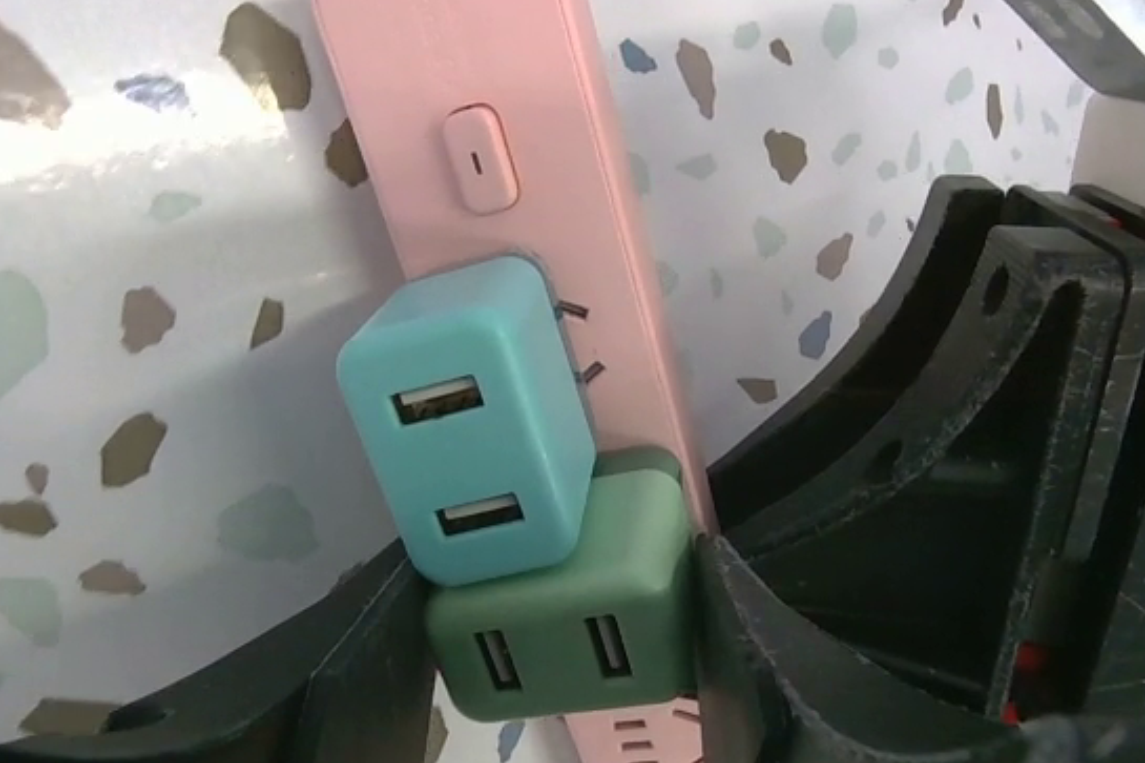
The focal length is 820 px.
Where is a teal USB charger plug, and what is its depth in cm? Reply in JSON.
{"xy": [459, 385], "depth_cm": 11.4}
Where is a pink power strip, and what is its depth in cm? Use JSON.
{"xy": [459, 30], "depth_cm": 12.5}
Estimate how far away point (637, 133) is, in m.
0.205
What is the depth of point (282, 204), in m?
0.153
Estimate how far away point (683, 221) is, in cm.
21.8
